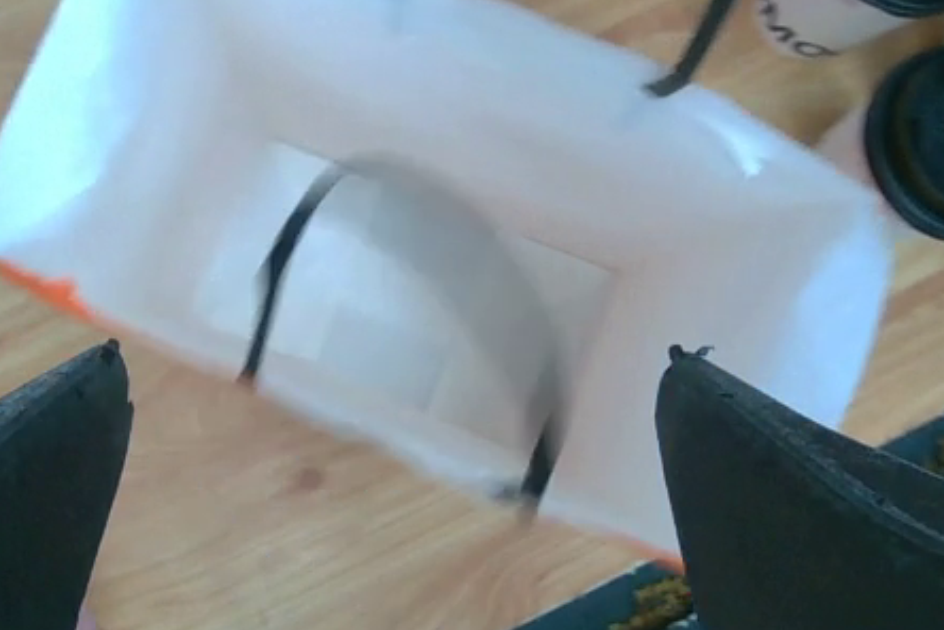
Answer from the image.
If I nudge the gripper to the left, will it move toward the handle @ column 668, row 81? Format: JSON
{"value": false}

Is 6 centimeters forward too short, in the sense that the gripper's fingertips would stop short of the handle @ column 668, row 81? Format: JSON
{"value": true}

